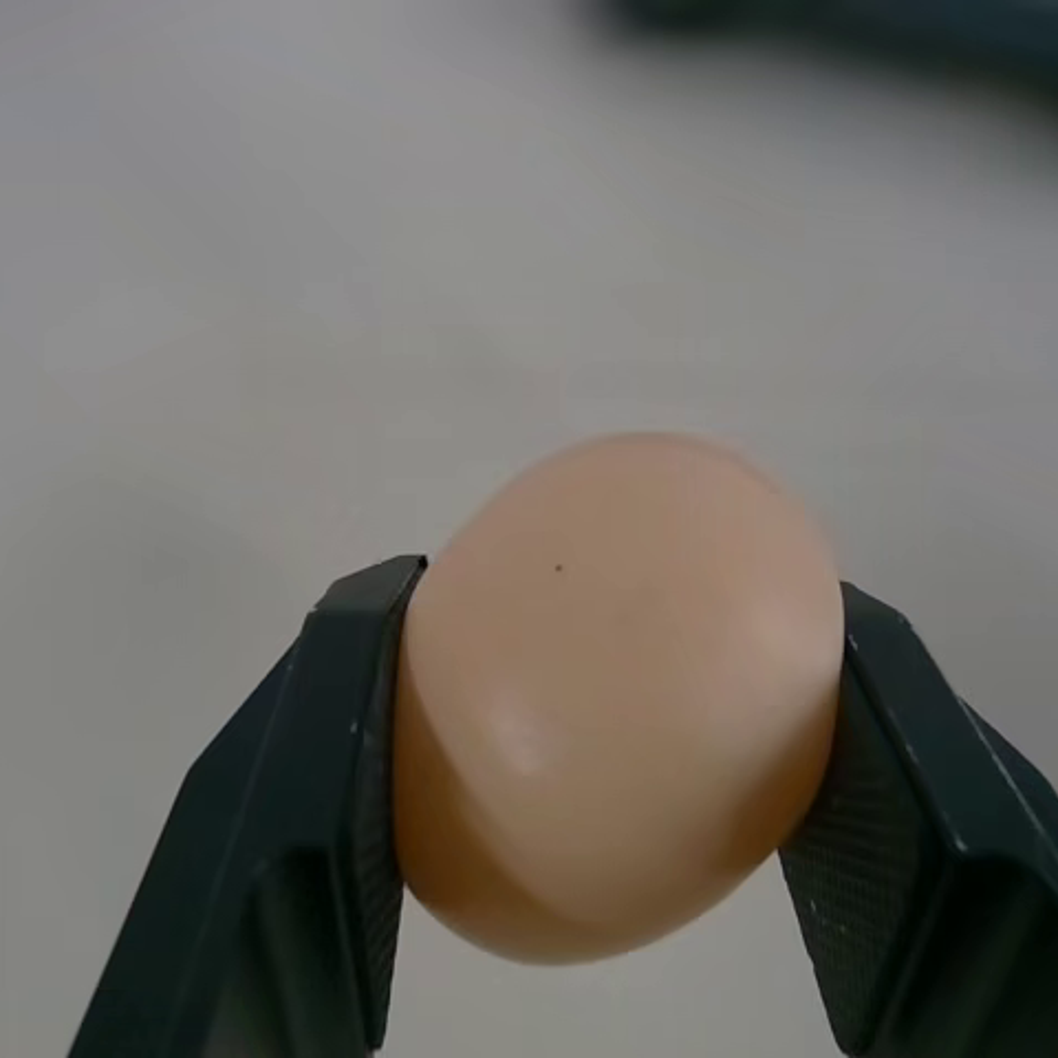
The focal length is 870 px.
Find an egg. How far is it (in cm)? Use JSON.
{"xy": [618, 677], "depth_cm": 6.7}
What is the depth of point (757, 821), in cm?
6.9
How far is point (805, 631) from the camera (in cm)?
7.2
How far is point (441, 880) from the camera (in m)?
0.07
